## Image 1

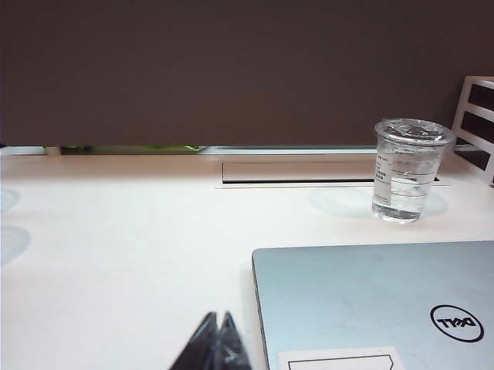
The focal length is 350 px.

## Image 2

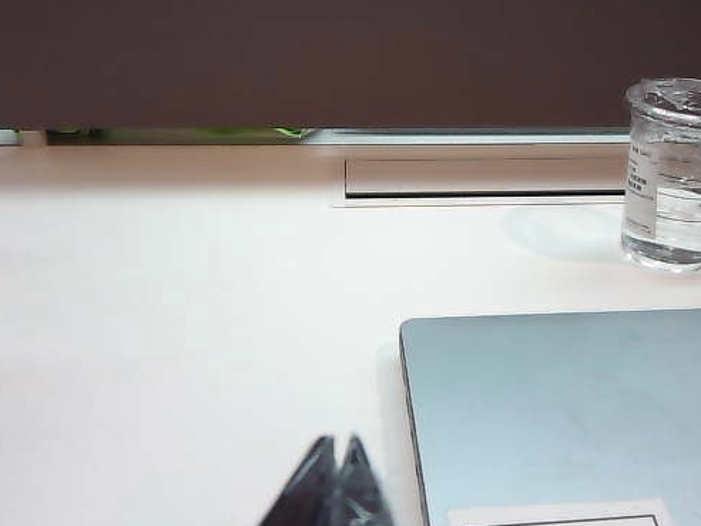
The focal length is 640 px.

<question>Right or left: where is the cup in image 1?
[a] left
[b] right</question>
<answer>b</answer>
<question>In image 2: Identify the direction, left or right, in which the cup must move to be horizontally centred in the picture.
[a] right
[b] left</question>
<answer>b</answer>
